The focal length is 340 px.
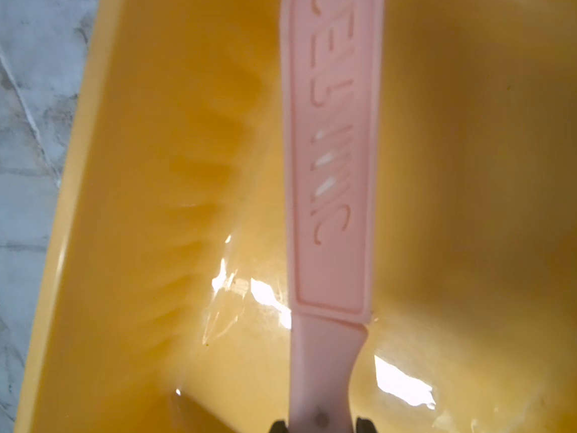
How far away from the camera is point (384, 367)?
12.6 cm

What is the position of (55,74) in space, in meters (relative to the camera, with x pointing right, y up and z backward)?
(-0.103, 0.059, -0.170)

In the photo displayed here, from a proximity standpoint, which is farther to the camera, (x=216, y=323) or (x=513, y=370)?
(x=216, y=323)

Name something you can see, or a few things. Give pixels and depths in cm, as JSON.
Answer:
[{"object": "pale pink fruit knife", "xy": [331, 155], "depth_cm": 7.0}]

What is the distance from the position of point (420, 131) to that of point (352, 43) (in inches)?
2.26

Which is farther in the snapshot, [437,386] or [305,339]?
[437,386]

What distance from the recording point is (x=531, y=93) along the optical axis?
0.331 feet

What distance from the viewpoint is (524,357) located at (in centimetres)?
10.8

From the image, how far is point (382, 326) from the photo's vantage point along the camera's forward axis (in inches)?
4.88

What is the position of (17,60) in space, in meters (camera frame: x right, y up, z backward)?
(-0.123, 0.066, -0.177)

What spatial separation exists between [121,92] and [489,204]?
0.109m

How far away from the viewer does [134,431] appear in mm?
141

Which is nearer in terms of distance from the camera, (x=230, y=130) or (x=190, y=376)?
(x=230, y=130)

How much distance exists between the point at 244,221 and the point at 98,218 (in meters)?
0.056

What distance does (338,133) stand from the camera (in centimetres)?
6.9

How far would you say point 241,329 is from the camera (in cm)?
14.3

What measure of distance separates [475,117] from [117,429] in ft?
0.553

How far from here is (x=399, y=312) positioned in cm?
12.1
